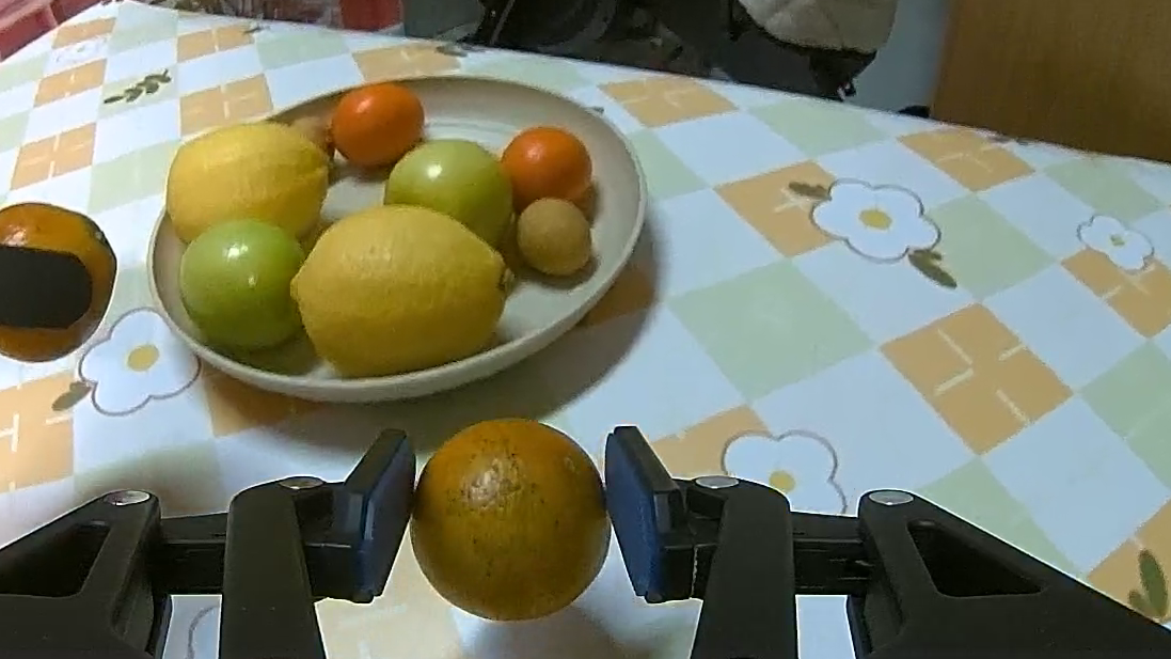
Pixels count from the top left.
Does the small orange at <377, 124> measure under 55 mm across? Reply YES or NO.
YES.
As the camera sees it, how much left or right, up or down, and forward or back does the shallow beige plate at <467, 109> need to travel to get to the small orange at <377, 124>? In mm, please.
Left: 38 mm; down: 12 mm; back: 28 mm.
